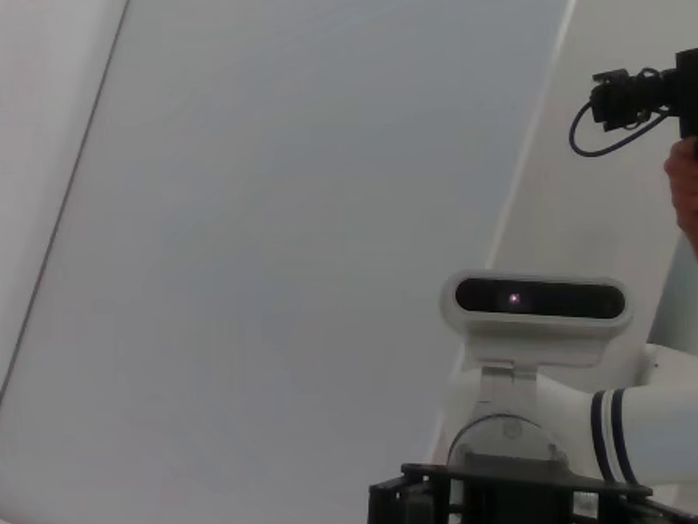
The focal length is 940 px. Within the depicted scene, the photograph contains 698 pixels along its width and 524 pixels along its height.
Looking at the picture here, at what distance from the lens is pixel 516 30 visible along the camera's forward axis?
0.827 m

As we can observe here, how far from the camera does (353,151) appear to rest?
835 millimetres

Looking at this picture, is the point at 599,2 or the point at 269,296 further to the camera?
the point at 599,2

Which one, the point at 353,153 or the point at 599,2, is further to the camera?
the point at 599,2

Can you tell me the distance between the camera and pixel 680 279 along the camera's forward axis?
8.061 ft

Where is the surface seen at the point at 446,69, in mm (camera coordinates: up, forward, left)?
(169, 830, -86)

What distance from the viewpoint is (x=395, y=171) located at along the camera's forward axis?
83.2 centimetres

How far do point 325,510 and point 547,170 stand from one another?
4.006ft

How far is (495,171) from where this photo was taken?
0.826m

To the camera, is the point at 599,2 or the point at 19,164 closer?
the point at 19,164

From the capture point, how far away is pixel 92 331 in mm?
852

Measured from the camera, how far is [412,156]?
0.831 metres

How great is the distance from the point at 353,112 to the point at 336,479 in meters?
0.325

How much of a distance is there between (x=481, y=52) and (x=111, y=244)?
0.369 meters

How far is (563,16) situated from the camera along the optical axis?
0.825m

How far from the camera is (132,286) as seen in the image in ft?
2.787

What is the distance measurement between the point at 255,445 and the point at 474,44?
15.85 inches

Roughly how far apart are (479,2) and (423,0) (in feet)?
0.159

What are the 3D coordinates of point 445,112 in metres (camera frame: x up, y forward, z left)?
(0.131, 0.829, -0.084)

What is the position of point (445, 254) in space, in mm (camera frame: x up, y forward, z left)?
(7, 828, -84)

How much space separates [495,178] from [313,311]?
0.198m
